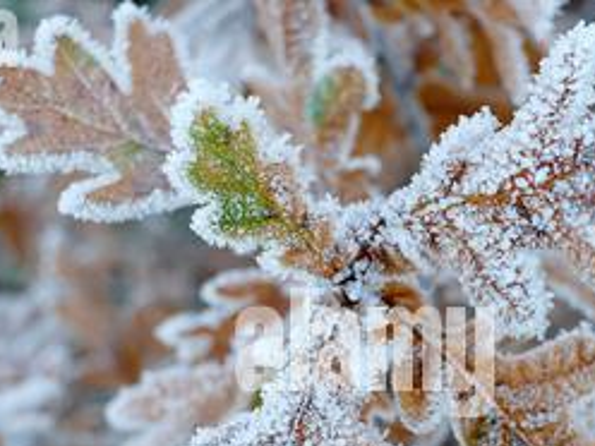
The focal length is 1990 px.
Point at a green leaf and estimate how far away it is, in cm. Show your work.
Location: (233, 178)
Opposite edges: (202, 113), (260, 236)
Size in pixels = √((260 - 202)² + (236 - 113)²) = 136 px
Physical size ≈ 2.3 cm
Distance from the camera = focal length · physical size / size in pixels = 1990 · 2.3 / 136 = 33.7 cm
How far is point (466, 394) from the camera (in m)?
0.369
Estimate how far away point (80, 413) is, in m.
0.544
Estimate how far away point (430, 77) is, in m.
0.452
